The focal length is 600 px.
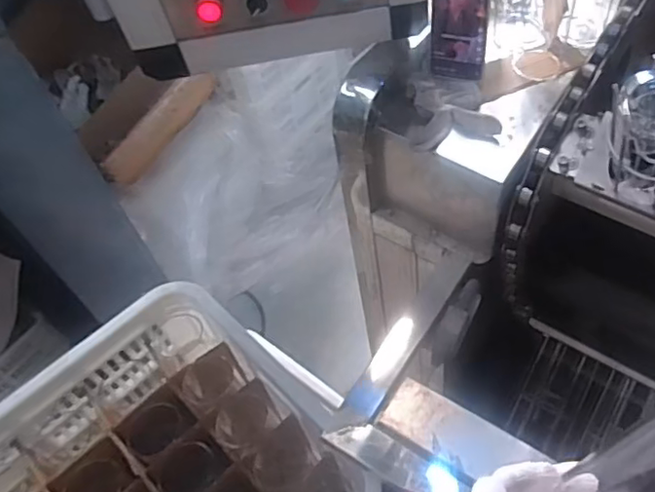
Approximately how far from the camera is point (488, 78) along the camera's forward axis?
2.664 feet

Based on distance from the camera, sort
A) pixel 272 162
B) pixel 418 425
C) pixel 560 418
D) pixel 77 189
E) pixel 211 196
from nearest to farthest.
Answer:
pixel 418 425 → pixel 560 418 → pixel 77 189 → pixel 211 196 → pixel 272 162

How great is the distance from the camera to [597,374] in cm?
90.2

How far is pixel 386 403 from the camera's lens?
729 millimetres

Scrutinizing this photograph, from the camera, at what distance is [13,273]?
166.2 cm

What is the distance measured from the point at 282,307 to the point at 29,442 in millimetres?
1142

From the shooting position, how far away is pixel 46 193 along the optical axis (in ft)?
4.08

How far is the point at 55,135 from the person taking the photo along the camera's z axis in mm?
1214

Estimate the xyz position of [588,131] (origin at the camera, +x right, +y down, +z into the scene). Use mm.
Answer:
(308, -134, 651)

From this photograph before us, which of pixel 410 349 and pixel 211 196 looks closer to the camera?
pixel 410 349

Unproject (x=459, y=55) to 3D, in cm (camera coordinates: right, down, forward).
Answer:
(17.7, -25.5, 75.5)

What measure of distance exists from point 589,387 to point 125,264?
1040 millimetres

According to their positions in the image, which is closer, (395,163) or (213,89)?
(395,163)

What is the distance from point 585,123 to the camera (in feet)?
2.16

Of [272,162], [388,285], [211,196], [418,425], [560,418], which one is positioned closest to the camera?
[418,425]

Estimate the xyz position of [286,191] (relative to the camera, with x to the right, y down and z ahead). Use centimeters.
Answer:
(-13.4, -20.5, 222.8)

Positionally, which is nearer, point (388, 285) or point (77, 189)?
point (388, 285)

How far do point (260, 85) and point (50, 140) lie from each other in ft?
2.44

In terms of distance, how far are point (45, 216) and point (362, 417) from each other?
2.706ft

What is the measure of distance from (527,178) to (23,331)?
1383mm

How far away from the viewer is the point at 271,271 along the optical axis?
2.08m

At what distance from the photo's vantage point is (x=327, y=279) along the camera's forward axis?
207.8 centimetres

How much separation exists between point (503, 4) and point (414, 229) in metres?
0.35
